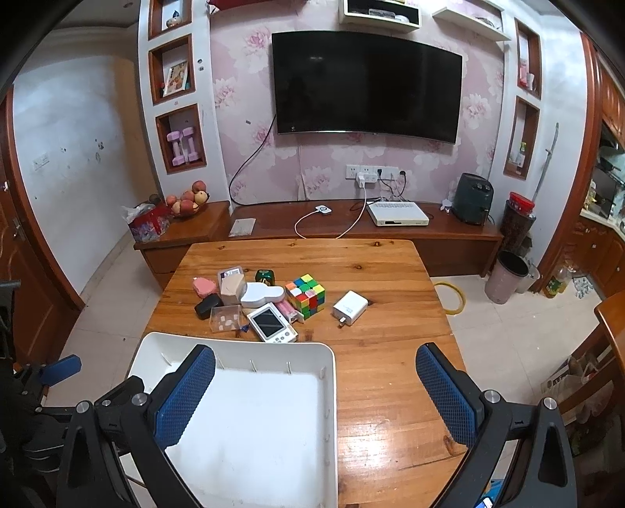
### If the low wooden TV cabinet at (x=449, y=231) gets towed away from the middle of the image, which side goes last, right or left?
left

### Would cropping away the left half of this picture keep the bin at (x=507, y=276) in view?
yes

